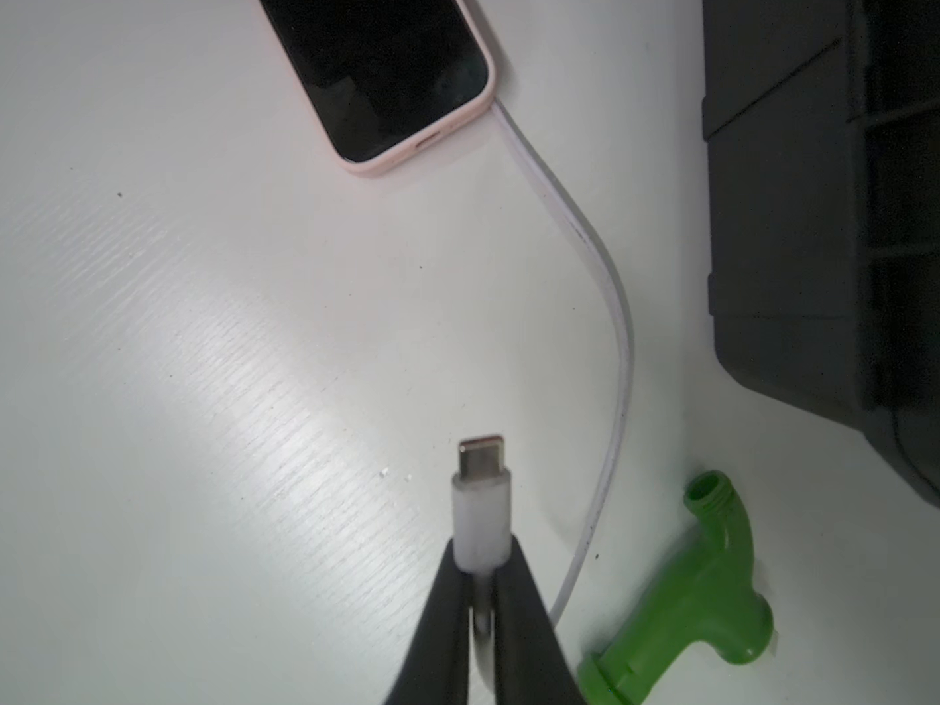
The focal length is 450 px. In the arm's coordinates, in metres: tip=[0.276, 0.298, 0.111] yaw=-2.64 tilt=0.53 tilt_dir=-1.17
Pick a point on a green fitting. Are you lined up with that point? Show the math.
Green fitting: pixel (703, 604)
Spot straight below the gripper: (468, 453)
Error right in the picture ≈ 0.090 m
Error up in the picture ≈ -0.050 m
Picture right, in the arm's axes = (cos(yaw), sin(yaw)) = (cos(-2.64), sin(-2.64)) = (-0.877, -0.481)
Picture up, in the arm's axes = (-sin(yaw), cos(yaw)) = (0.481, -0.877)
Move = error right × picture right + error up × picture up = 0.090 × (-0.877, -0.481) + (-0.050) × (0.481, -0.877) = (-0.103, 0.001) m
Target = tip + move = (0.276, 0.298) + (-0.103, 0.001) = (0.173, 0.299) m
Length of the move = √((-0.103)² + 0.001²) = 0.103 m
Lined up (within 0.02 m)? 0.103 ≥ 0.02, so no
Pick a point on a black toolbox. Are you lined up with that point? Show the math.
Black toolbox: pixel (915, 46)
Spot straight below the gripper: (468, 453)
Error right in the picture ≈ 0.086 m
Error up in the picture ≈ 0.099 m
Picture right, in the arm's axes = (cos(yaw), sin(yaw)) = (cos(-2.64), sin(-2.64)) = (-0.877, -0.481)
Picture up, in the arm's axes = (-sin(yaw), cos(yaw)) = (0.481, -0.877)
Move = error right × picture right + error up × picture up = 0.086 × (-0.877, -0.481) + 0.099 × (0.481, -0.877) = (-0.028, -0.128) m
Target = tip + move = (0.276, 0.298) + (-0.028, -0.128) = (0.248, 0.170) m
Length of the move = √((-0.028)² + (-0.128)²) = 0.131 m
Lined up (within 0.02 m)? 0.131 ≥ 0.02, so no
